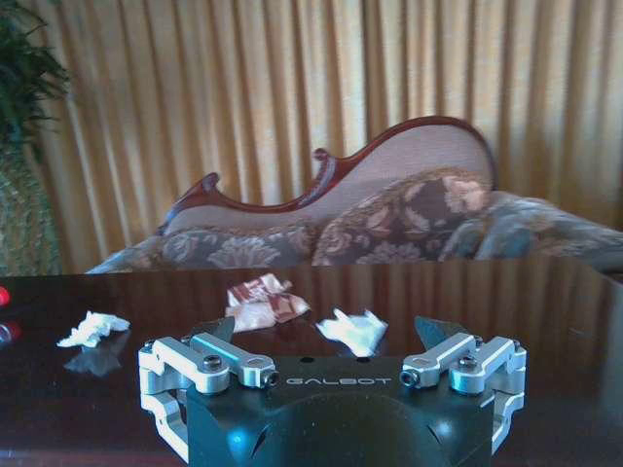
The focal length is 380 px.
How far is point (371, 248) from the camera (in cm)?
159.3
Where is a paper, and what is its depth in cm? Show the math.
Pixel: (98, 325)
Edges: (84, 318), (97, 342)
Apparent size = √((97 - 84)² + (342 - 318)²) = 27 px
Physical size ≈ 3.7 cm
Depth = focal length × physical size / apparent size = 380 × 3.7 / 27 = 52.1 cm
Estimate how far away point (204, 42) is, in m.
2.27
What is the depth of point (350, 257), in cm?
158.3
